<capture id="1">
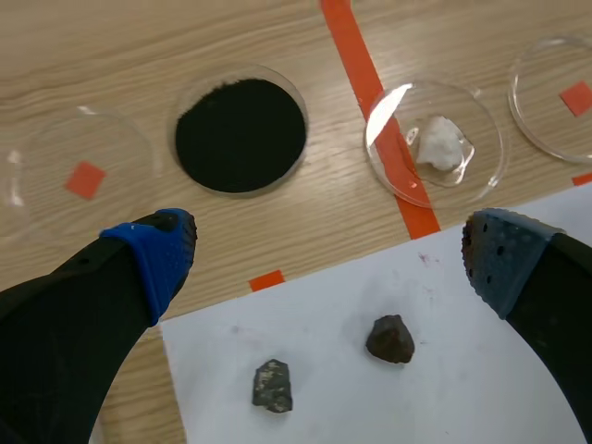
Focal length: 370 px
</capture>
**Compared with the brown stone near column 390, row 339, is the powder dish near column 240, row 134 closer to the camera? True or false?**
false

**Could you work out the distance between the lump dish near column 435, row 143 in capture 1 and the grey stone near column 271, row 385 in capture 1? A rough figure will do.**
17 cm

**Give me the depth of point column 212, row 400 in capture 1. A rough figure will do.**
20 cm

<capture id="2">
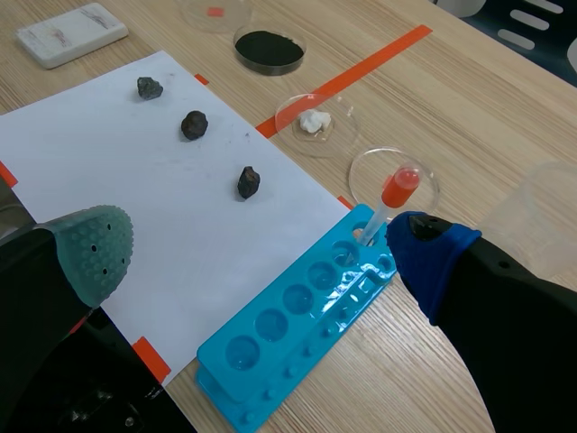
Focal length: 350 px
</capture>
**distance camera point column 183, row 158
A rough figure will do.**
34 cm

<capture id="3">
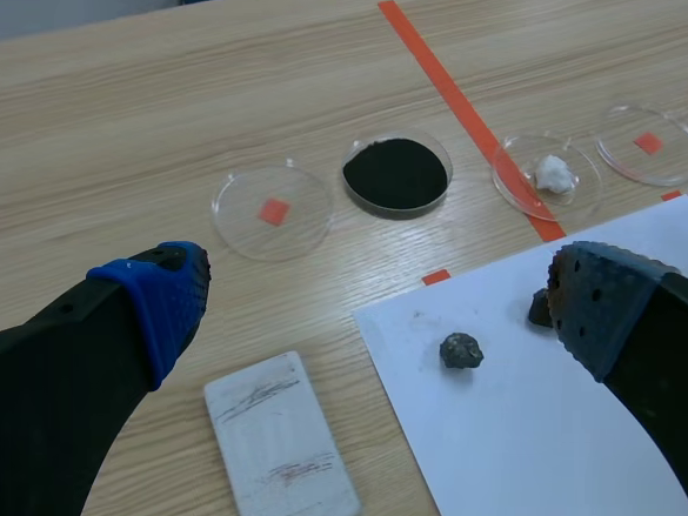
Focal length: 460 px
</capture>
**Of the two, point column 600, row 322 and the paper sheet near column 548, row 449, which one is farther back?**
the paper sheet near column 548, row 449

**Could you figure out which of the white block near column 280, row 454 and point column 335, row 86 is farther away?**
point column 335, row 86

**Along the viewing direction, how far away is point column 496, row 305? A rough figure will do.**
32 cm

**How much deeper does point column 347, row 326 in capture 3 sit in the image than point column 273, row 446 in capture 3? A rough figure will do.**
5 cm

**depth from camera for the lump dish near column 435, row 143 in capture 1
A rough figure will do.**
22 cm

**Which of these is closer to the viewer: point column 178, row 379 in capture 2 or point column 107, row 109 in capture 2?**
point column 178, row 379 in capture 2

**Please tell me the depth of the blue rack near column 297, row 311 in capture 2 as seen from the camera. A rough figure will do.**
25 cm

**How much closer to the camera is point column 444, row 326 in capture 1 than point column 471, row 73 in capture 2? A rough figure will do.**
25 cm

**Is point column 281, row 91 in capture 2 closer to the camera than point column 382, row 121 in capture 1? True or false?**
false

